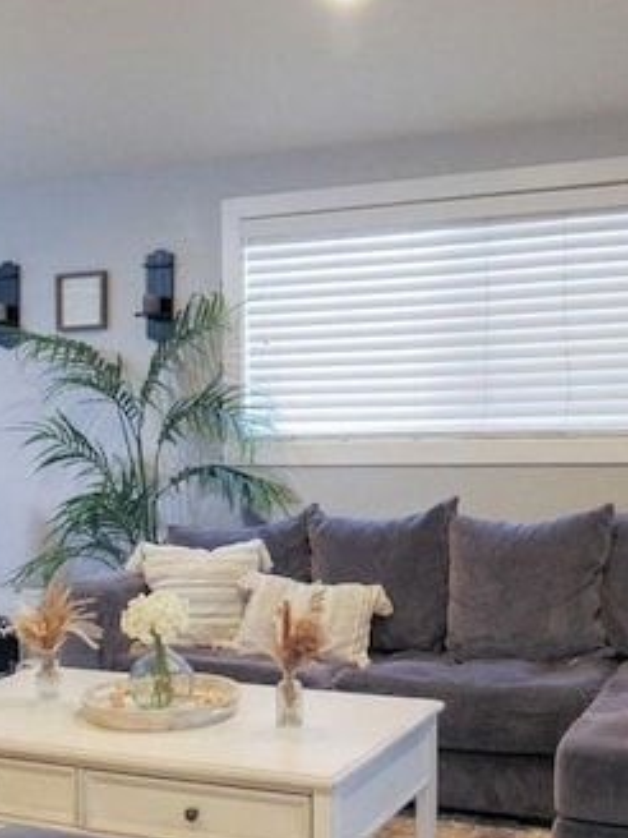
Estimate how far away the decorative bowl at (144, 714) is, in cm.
261.5
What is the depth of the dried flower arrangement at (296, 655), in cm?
255.3
